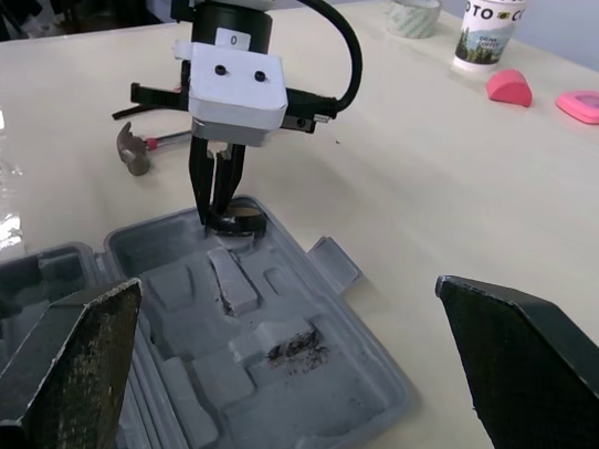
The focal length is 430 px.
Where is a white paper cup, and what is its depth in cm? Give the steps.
Position in the image: (490, 21)
Opposite edges: (462, 27), (509, 38)
Size in the image = √((509 - 462)² + (38 - 27)²) = 48 px
True size ≈ 5.7 cm
Distance = focal length × true size / size in the image = 430 × 5.7 / 48 = 51.1 cm
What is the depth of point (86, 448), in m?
0.07
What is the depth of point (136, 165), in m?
0.38
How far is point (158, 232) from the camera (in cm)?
30.9
